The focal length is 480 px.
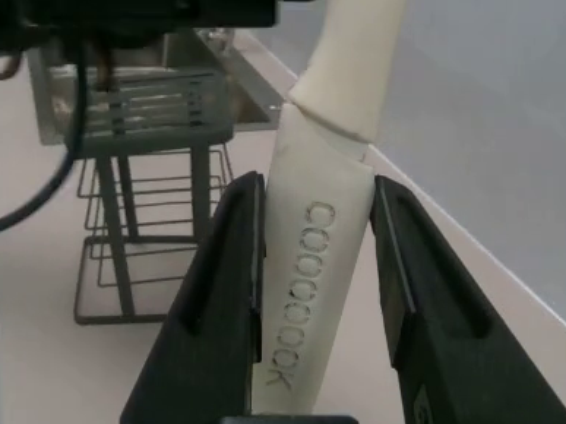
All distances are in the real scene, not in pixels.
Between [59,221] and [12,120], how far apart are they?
0.246 meters

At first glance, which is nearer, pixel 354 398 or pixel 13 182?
pixel 354 398

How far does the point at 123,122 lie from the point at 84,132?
3.0 cm

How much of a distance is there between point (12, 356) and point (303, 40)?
754 mm

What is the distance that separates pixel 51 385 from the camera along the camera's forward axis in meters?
0.395

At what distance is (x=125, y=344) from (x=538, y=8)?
56.3 cm

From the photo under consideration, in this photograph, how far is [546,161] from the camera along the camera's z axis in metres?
0.544

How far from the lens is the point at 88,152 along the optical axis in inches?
12.96

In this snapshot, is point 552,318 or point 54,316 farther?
point 552,318

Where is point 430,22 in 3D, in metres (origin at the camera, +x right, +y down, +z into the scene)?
(0.206, -0.265, 0.662)

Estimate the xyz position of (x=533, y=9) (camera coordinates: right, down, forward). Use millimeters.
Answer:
(283, -229, 535)

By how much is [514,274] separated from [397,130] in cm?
27.4

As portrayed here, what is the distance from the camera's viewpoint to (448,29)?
0.637 meters

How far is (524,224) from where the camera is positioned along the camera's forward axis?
57.5 cm

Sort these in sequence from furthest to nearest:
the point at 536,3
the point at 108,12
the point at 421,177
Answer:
the point at 421,177, the point at 536,3, the point at 108,12

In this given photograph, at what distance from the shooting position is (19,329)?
0.427m

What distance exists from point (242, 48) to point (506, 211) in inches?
29.93

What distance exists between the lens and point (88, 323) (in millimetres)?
444

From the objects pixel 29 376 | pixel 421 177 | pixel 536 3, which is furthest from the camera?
pixel 421 177

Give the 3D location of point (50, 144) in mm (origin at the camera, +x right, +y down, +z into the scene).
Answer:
(-323, -94, 659)

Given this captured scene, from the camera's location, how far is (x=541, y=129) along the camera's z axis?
54.2 cm

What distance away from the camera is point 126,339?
0.442m

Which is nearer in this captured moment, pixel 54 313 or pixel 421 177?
pixel 54 313
